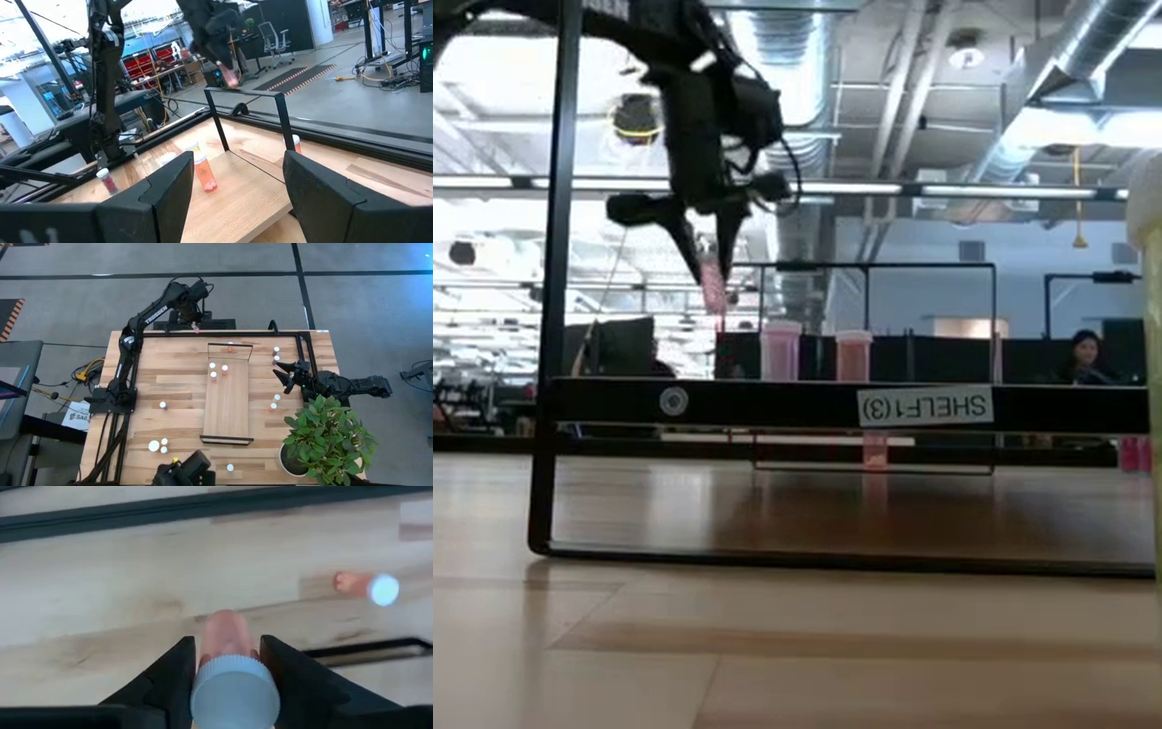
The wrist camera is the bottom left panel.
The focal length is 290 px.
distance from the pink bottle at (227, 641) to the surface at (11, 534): 238mm
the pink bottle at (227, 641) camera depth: 100mm
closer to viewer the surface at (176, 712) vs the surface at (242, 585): the surface at (176, 712)
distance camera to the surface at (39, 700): 285mm
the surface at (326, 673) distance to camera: 76mm
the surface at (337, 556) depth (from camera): 303mm
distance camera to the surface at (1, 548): 246mm
